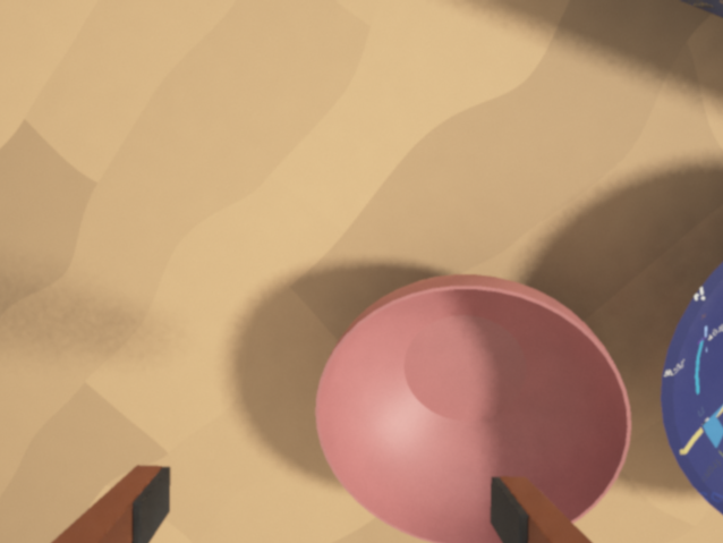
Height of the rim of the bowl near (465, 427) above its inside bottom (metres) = 0.039 metres
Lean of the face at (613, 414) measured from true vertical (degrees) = 13 deg
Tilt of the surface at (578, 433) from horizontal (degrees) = 52 deg
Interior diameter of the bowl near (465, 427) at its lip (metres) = 0.098 metres
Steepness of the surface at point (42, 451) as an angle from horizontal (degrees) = 0 deg
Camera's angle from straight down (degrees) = 22 deg
